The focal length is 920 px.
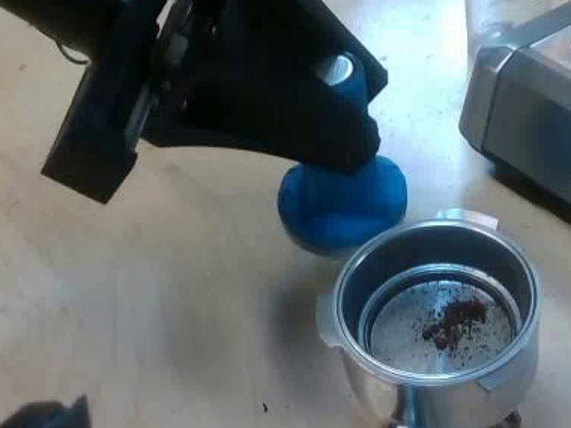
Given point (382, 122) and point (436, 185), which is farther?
point (382, 122)

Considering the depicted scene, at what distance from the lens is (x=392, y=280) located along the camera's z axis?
0.279 metres

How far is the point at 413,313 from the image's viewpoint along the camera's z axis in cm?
27.3

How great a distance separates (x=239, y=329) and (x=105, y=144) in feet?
0.388

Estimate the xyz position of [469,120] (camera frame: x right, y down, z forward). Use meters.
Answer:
(0.077, -0.039, 0.383)

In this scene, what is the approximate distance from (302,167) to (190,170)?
97 mm

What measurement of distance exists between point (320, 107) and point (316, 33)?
0.118 ft

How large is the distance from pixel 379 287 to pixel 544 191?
136 millimetres

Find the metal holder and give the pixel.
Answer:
[438,311]

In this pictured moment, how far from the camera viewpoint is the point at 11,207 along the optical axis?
1.398 feet

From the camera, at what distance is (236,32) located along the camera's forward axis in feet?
0.908

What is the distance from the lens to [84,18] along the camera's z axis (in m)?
0.271

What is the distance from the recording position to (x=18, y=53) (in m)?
0.539

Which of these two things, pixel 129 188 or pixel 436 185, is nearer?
pixel 436 185

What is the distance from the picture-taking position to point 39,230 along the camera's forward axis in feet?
1.346

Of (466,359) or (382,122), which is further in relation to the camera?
(382,122)

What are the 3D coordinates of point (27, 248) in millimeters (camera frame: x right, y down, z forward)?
(-109, 15, 402)

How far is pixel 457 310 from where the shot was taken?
0.270 m
